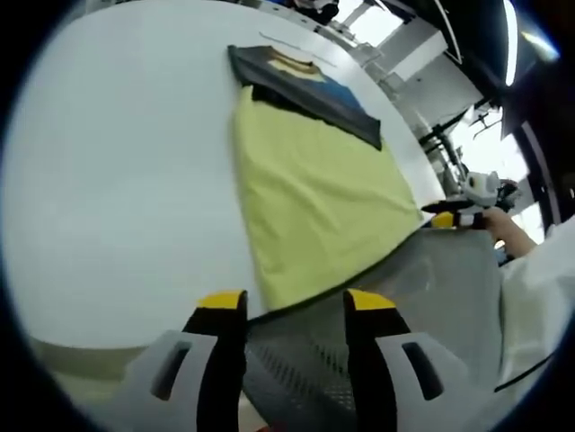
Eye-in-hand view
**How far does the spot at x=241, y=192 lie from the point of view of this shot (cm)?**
15.2 cm.

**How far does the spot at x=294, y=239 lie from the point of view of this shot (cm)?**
16.1 cm.

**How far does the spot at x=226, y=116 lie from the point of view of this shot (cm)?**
17.5 cm.

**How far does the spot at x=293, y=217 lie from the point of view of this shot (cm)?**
16.8 cm.

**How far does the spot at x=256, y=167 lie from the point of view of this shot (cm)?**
16.1 cm.

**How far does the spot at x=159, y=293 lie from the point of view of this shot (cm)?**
9.1 cm.

